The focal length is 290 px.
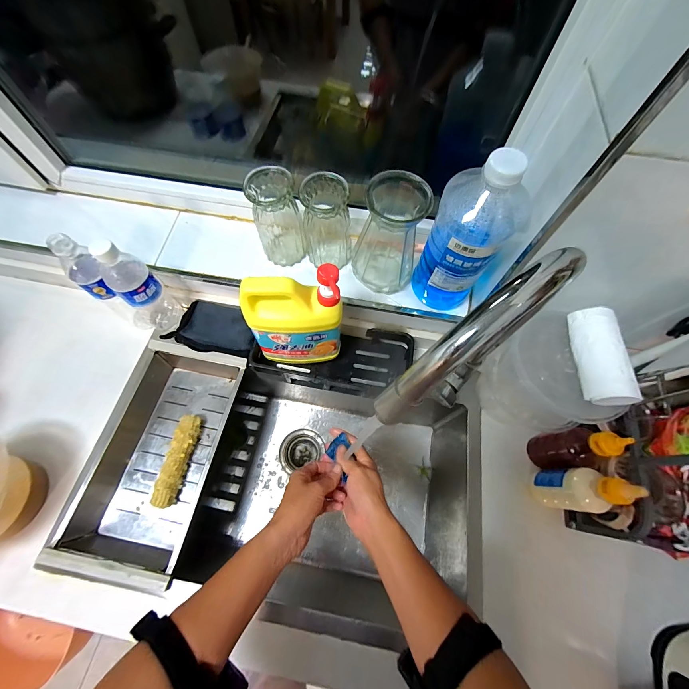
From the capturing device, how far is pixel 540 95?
13.55 inches

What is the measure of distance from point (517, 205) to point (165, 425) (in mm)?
704

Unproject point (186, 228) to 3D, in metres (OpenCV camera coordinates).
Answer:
(-0.326, -0.238, 0.605)

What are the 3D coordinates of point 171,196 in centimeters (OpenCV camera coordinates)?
(-35.7, -30.6, 60.6)

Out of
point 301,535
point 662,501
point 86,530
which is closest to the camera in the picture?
point 301,535

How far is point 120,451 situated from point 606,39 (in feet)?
2.910

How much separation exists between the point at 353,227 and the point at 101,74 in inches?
41.03

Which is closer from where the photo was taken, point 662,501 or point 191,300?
point 662,501

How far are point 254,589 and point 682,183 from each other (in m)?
0.566

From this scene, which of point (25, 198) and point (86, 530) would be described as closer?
point (86, 530)

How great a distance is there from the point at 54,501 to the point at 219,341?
0.375 metres

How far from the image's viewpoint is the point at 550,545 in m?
0.491

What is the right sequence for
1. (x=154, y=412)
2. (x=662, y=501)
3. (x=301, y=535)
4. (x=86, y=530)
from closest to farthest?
(x=301, y=535), (x=662, y=501), (x=86, y=530), (x=154, y=412)

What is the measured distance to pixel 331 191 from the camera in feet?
1.548

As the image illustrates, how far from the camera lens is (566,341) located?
17.45 inches

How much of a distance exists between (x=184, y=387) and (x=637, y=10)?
0.831 metres

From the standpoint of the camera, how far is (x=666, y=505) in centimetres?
44.0

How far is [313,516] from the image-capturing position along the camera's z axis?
36.5 cm

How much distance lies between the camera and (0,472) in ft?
1.352

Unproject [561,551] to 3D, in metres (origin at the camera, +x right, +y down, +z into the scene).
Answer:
(0.361, 0.345, 0.489)

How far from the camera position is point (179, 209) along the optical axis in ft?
2.062

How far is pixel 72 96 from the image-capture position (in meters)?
0.953
